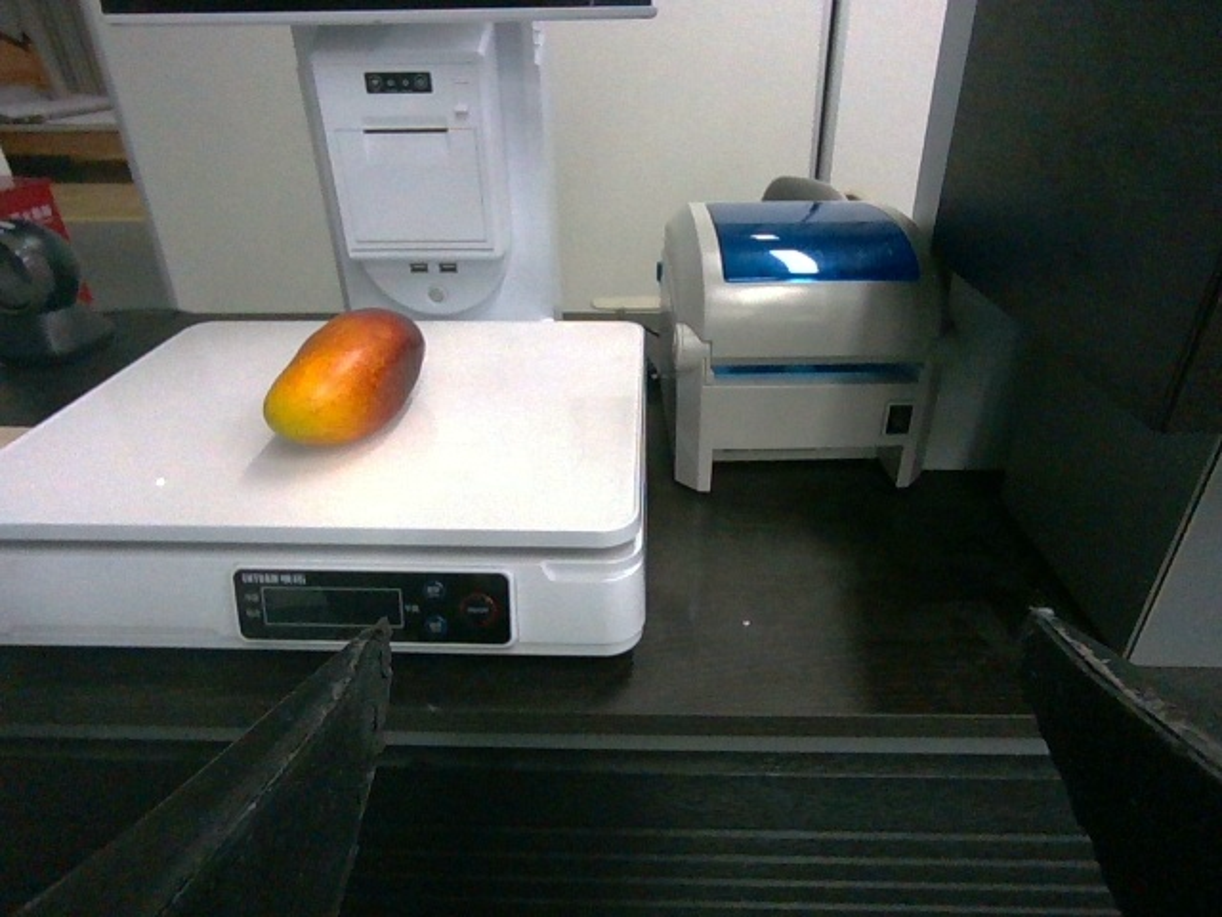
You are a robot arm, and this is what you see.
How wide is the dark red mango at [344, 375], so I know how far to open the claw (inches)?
2.4 inches

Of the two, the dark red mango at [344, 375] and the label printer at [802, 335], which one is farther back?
the label printer

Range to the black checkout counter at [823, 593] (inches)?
17.7 inches

